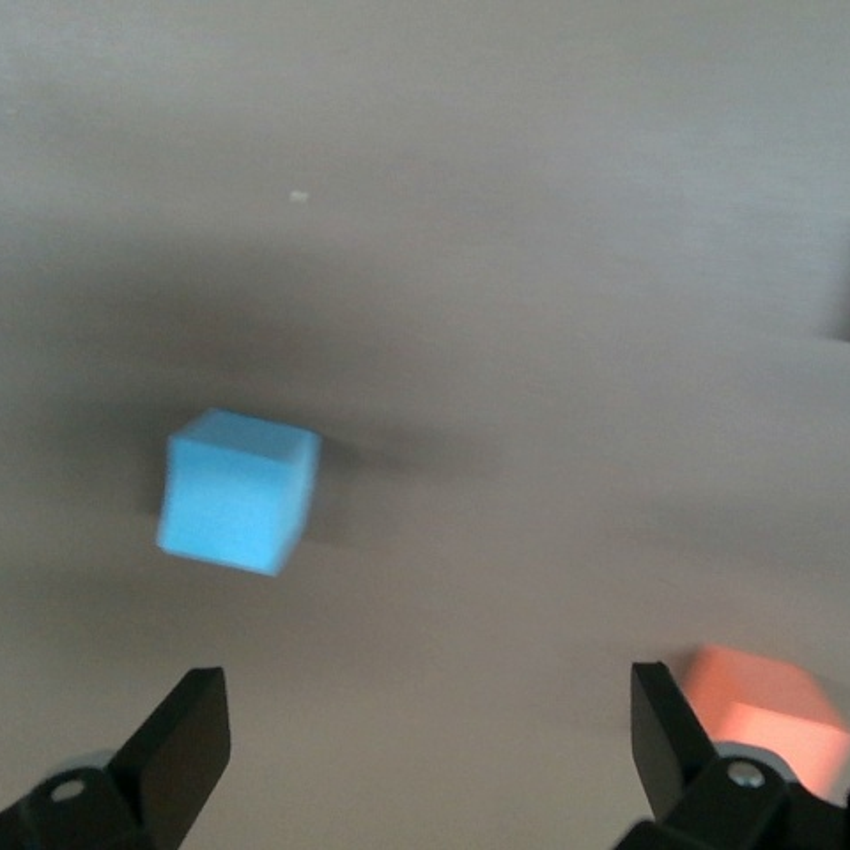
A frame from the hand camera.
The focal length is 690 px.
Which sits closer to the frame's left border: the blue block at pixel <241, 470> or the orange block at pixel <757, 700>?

the blue block

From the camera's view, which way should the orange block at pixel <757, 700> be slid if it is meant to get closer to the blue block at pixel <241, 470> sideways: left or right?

left

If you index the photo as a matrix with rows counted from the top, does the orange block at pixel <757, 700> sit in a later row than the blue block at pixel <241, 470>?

yes

